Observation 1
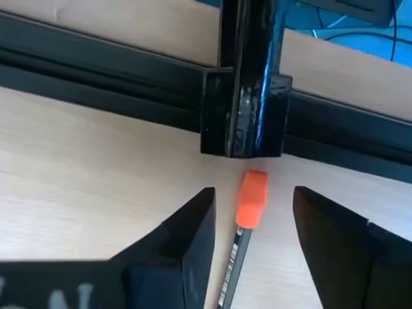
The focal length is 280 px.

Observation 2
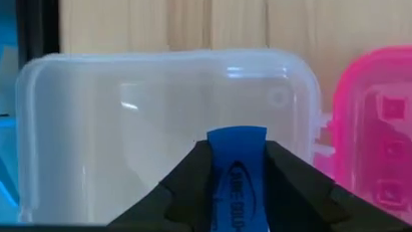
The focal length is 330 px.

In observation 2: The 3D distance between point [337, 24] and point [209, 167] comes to 9.1cm.
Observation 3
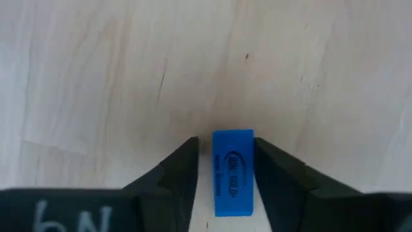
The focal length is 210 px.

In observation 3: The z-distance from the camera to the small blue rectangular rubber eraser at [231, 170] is 8.9cm.
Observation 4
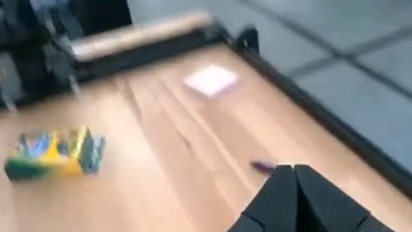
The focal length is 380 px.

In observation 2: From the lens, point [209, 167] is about 8.1cm away.
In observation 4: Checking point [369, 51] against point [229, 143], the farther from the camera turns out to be point [369, 51].
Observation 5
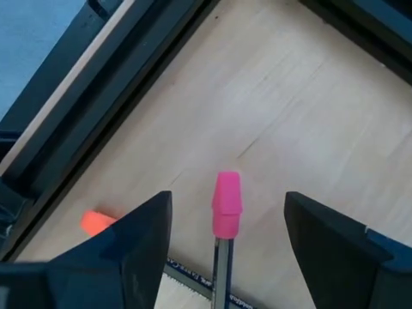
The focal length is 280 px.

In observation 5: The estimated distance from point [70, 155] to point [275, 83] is 9.3cm.
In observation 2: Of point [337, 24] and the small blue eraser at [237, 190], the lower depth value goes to the small blue eraser at [237, 190].
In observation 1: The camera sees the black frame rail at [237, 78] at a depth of 7.0cm.
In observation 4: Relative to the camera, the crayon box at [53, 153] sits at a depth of 54.8cm.
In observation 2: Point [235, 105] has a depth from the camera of 15.3cm.
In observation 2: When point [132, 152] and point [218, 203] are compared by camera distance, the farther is point [132, 152].
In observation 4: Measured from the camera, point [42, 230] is 47.8cm away.
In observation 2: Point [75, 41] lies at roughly 18.1cm from the camera.
